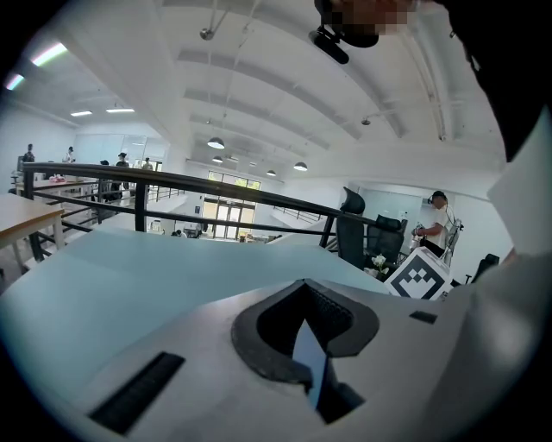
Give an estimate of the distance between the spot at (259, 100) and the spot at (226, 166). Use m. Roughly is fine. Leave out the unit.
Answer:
4.13
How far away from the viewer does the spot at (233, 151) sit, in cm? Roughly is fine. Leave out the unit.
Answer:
634
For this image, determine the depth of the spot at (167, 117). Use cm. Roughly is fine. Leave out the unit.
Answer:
261
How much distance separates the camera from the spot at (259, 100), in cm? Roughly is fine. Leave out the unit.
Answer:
312
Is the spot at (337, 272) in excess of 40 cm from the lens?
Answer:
yep
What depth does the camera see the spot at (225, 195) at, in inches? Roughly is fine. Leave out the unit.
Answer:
30
